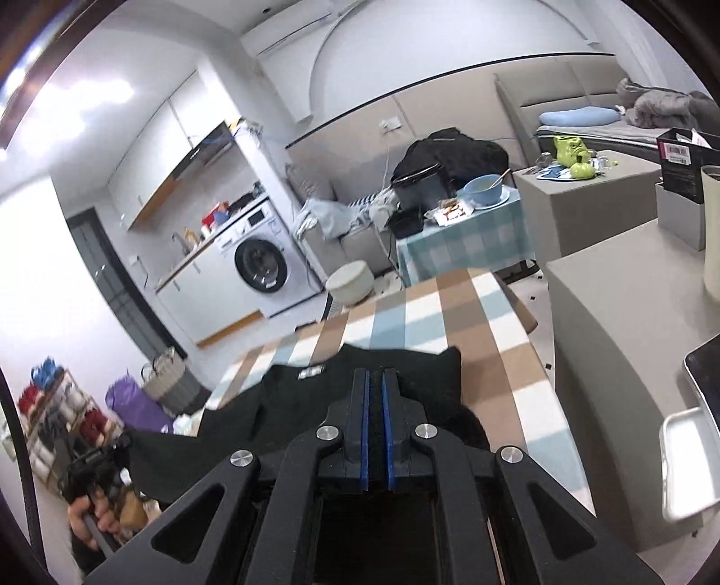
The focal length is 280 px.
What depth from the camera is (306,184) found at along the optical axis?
2175 mm

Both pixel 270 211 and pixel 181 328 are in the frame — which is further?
pixel 181 328

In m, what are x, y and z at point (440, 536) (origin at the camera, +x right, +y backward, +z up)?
(0.016, -0.044, -0.050)

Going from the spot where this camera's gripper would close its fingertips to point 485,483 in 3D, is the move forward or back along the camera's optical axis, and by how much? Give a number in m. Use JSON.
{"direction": "back", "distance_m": 0.067}

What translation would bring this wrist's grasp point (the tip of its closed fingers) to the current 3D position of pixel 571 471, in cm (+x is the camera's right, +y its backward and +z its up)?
(17.4, -3.1, -10.4)

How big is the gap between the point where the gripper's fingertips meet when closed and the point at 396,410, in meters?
0.037

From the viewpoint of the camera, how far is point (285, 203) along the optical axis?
7.107 feet

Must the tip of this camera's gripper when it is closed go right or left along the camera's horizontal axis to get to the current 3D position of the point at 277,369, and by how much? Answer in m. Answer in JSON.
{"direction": "left", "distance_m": 0.192}

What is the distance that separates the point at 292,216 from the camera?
7.294ft

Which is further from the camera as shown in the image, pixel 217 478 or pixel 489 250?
pixel 489 250

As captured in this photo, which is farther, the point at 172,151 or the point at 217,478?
the point at 172,151

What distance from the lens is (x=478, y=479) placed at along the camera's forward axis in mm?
63

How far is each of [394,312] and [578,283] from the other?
0.329 m

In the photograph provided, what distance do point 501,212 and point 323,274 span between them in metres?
1.629

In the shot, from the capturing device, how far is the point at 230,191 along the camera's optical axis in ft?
9.082

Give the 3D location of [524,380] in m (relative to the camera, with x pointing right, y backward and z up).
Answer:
(0.173, -0.267, -0.080)

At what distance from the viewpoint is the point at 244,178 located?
8.831 feet

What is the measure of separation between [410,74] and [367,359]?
9.877ft

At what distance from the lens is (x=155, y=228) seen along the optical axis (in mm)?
3023

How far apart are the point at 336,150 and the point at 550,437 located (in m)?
2.927

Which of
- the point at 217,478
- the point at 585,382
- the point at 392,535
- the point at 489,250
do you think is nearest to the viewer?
the point at 217,478

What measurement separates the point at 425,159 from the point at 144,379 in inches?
103.60

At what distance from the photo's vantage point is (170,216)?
9.613 feet

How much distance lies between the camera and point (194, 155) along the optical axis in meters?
2.158

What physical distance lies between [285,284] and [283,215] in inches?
25.60

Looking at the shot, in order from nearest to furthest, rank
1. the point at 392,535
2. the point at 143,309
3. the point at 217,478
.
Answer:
the point at 217,478
the point at 392,535
the point at 143,309

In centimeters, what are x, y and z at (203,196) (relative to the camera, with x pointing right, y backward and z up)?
(-208.1, -280.6, 140.7)
